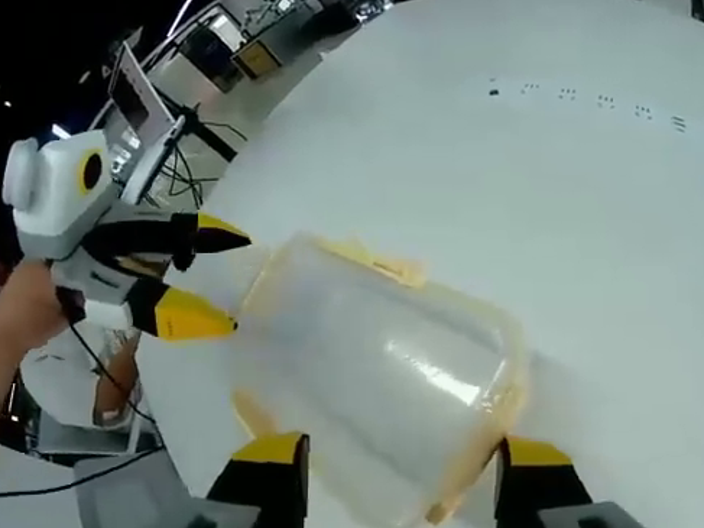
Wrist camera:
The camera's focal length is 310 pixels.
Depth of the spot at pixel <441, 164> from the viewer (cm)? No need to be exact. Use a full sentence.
The distance between the lens and the spot at pixel <441, 164> is 27 cm.
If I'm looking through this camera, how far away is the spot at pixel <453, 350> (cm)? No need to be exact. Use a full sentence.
The camera is separated from the spot at pixel <453, 350> by 17 cm.
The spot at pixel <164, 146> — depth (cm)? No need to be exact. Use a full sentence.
Measured from the camera, the spot at pixel <164, 146> is 49 cm away.
